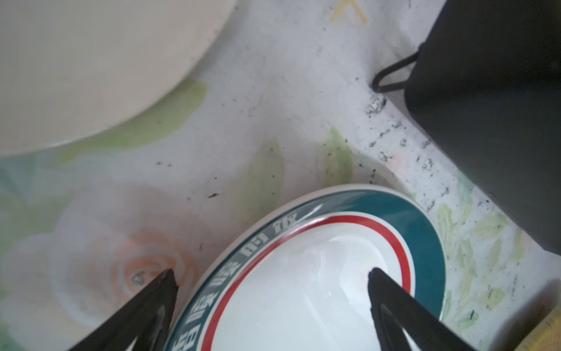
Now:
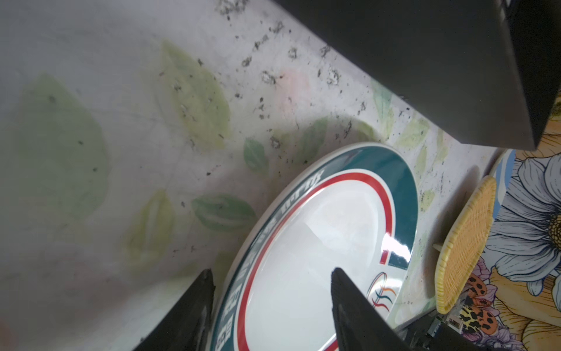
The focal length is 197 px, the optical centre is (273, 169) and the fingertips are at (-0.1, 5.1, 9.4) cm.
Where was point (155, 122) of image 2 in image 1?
[311, 172]
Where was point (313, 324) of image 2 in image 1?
out of view
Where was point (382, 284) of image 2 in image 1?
out of view
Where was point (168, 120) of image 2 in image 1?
[317, 172]
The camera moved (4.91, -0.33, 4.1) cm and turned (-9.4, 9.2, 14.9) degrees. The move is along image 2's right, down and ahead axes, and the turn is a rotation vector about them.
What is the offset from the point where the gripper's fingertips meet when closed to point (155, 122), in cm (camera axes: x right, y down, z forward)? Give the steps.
Match in image 1: (311, 172)
Lens distortion: small
Without the rotation = (311, 172) rotated by (9.4, -9.2, -14.9) degrees = (275, 134)
Disparity in x = 275 − 155 = 120 px
Pixels from centre = 275 − 273 = 2 px
Depth = (focal length × move right − pixels from centre × move ahead) ÷ disparity = (197 × 4.91 − 2 × 4.1) ÷ 120 = (967.27 − 8.2) ÷ 120 = 959.07 ÷ 120 = 8.0 cm
Right of the camera = (x − centre x) × depth ÷ focal length = (155 − 273) × 8.0 ÷ 197 = -4.8 cm
Down from the camera = (y − centre y) × depth ÷ focal length = (122 − 169) × 8.0 ÷ 197 = -1.9 cm
From the fingertips = (right, down, depth) − fingertips = (-4.8, -1.9, 8.0) − (-0.1, 5.1, 9.4) = (-4.7, -7.0, -1.4) cm
Would the fingertips close on that exact spot? no
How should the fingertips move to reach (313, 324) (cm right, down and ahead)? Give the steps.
Match in image 1: out of view, so can't triangulate
Depth by eye ≈ 15.7 cm
Right of the camera ≈ 3.2 cm
Down from the camera ≈ 11.6 cm
From the fingertips = (right, down, depth) − fingertips = (3.2, 11.6, 15.7) − (-0.1, 5.1, 9.4) = (3.3, 6.5, 6.3) cm
Would the fingertips close on that exact spot? no
